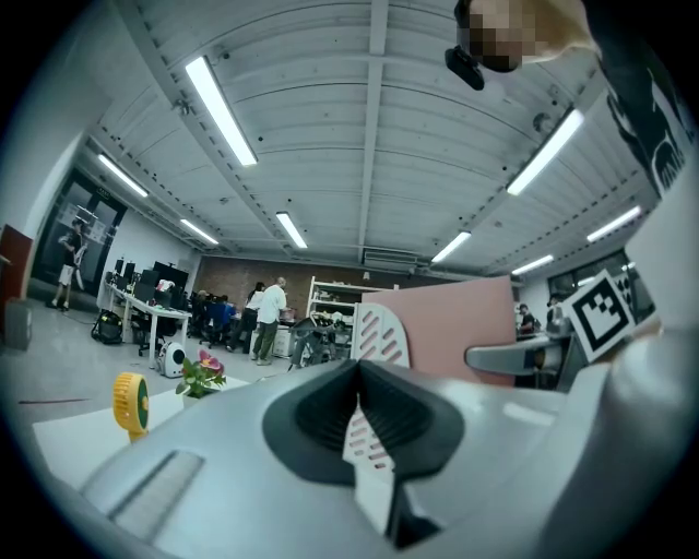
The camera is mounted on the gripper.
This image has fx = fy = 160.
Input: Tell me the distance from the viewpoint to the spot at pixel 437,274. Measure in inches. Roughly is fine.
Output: 163 inches
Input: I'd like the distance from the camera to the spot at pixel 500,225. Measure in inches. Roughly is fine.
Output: 91 inches
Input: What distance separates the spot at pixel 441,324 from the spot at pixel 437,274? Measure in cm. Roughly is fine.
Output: 448 centimetres
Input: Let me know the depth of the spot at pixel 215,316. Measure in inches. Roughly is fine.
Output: 116 inches
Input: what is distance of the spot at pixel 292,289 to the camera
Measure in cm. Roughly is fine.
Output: 410 centimetres
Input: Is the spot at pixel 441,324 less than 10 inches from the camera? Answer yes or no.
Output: yes
